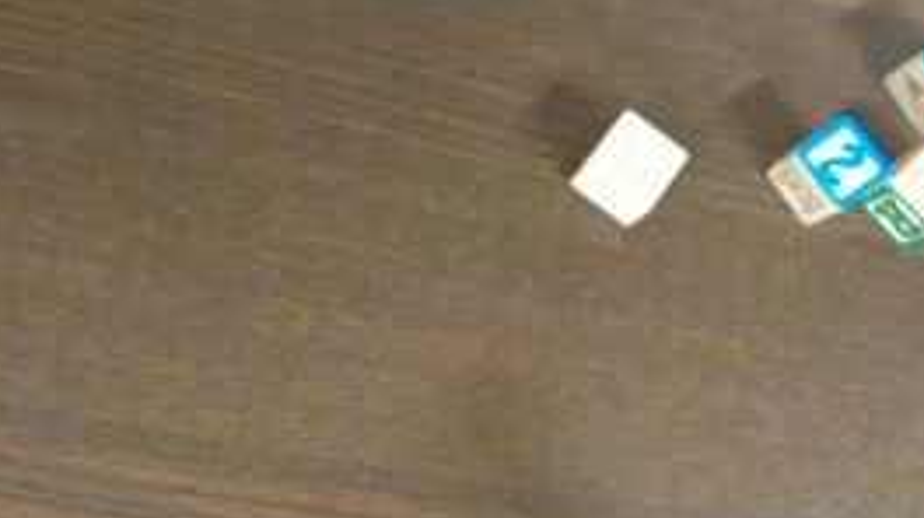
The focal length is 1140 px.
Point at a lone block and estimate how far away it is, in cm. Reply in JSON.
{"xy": [631, 166], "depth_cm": 44.4}
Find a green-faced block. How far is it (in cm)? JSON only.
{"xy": [918, 194], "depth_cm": 45.5}
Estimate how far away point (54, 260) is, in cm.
44.1
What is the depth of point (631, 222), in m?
0.459
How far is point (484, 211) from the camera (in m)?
0.465
